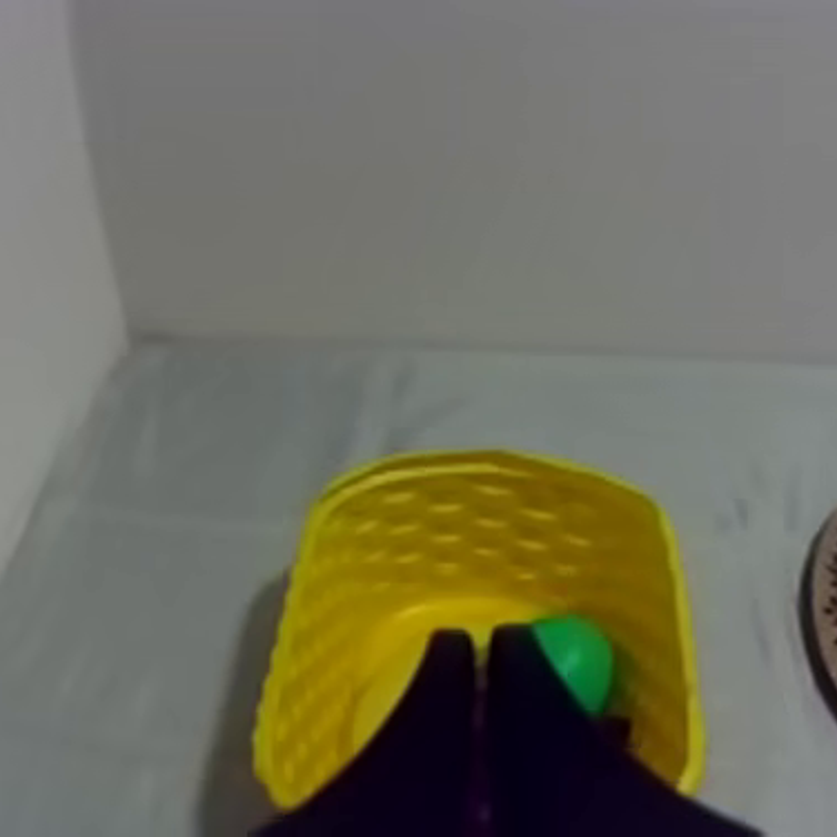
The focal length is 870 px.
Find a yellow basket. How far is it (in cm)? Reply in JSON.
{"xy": [470, 533], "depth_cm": 48.1}
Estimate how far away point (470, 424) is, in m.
0.646
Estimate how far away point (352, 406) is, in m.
0.662
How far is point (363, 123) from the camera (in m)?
0.613
